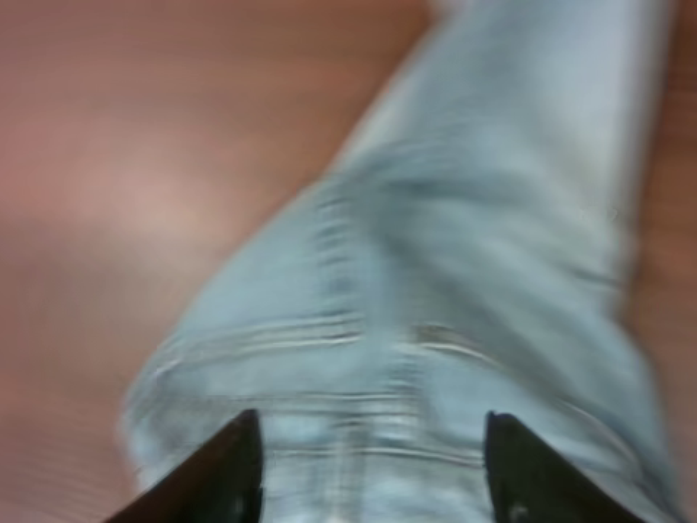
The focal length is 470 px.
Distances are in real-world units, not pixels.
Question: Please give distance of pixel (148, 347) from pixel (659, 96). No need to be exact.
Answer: 0.41 m

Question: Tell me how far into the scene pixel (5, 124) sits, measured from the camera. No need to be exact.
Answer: 0.43 m

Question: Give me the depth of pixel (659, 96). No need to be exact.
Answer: 0.31 m

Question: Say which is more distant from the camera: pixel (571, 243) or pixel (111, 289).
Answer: pixel (111, 289)

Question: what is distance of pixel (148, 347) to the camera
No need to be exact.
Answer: 0.36 m

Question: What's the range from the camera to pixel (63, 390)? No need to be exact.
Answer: 0.37 m

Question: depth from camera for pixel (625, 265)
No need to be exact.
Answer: 0.30 m

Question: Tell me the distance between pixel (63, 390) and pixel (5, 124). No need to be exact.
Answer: 0.24 m

